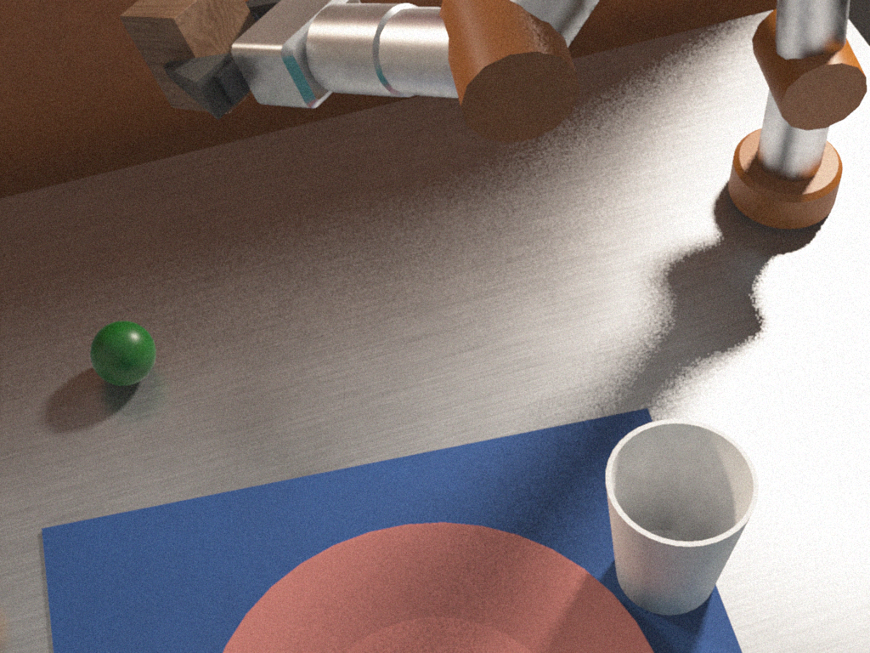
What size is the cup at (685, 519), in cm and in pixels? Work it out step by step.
Real size ≈ 11.5 cm
Edges: (674, 419), (696, 606)
Apparent size = √((696 − 674)² + (606 − 419)²) = 188 px
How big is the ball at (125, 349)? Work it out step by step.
Real size ≈ 4.2 cm
Edges: (99, 376), (146, 329)
Apparent size = √((146 − 99)² + (376 − 329)²) = 66 px
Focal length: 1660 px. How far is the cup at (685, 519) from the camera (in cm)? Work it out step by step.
Depth = focal length × real size / apparent size = 1660 × 11.5 / 188 = 101.5 cm
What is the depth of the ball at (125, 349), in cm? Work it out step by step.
Depth = focal length × real size / apparent size = 1660 × 4.2 / 66 = 105.6 cm
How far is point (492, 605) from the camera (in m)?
0.984
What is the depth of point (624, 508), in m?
0.983
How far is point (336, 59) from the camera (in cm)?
88.2
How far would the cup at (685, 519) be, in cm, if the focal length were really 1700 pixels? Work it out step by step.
Depth = focal length × real size / apparent size = 1700 × 11.5 / 188 = 104.0 cm
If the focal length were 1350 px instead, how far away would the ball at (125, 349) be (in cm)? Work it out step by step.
Depth = focal length × real size / apparent size = 1350 × 4.2 / 66 = 85.9 cm
